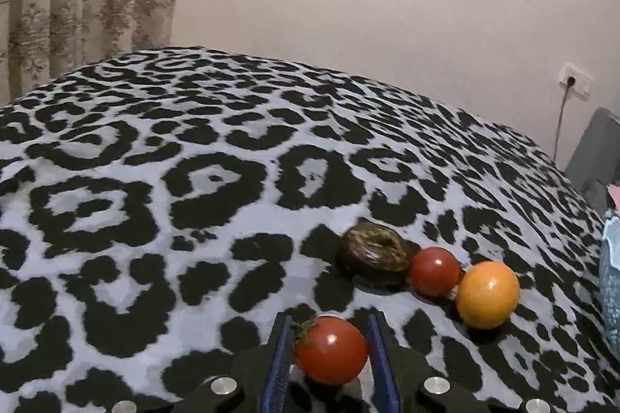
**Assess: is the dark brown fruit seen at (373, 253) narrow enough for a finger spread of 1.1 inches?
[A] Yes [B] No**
B

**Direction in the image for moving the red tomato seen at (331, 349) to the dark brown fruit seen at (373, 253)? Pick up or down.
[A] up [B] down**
A

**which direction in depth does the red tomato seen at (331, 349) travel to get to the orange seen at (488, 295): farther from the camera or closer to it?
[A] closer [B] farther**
B

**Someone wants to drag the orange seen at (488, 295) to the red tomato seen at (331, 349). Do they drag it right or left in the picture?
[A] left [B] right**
A

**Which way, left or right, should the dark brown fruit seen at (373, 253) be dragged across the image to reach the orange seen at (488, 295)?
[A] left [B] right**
B

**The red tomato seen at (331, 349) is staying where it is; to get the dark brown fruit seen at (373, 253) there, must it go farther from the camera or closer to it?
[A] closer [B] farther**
A

